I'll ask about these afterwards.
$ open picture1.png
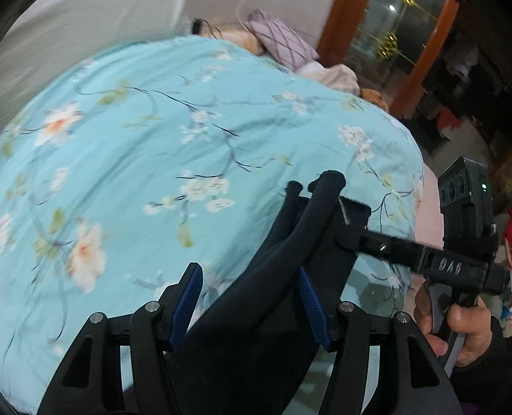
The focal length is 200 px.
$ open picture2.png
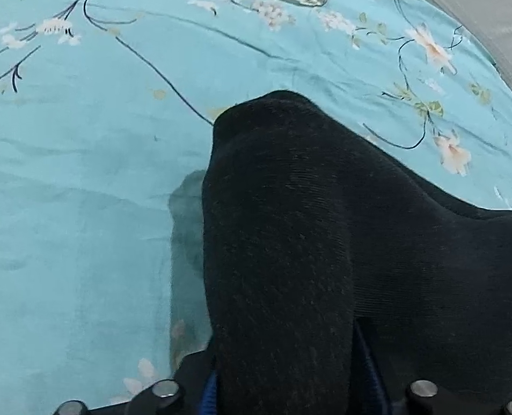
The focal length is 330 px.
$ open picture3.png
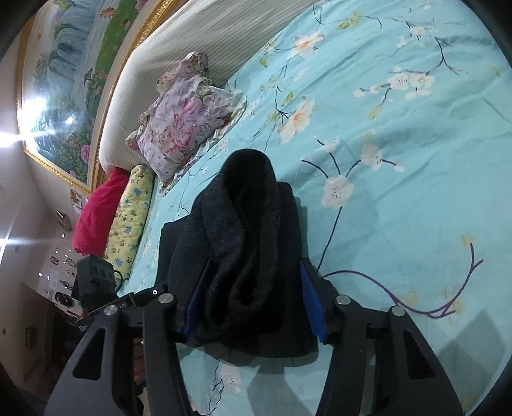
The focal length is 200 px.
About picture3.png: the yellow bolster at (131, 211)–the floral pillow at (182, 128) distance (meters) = 0.438
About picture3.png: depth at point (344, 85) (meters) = 0.171
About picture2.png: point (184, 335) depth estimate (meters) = 0.126
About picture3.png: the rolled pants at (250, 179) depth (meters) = 0.130
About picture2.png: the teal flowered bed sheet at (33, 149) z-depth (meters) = 0.134
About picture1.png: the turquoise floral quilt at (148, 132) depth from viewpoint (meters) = 0.233
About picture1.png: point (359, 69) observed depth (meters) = 1.676
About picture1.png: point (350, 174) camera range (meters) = 0.257
